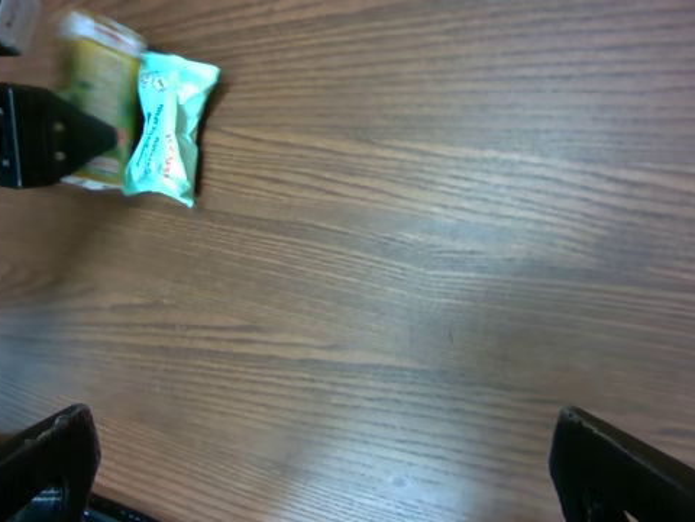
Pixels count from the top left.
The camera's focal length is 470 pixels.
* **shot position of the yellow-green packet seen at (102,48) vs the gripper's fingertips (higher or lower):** higher
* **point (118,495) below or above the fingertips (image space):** below
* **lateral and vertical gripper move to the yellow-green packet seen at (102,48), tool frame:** left by 18 centimeters / up by 7 centimeters
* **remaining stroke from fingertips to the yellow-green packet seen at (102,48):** 34 centimeters
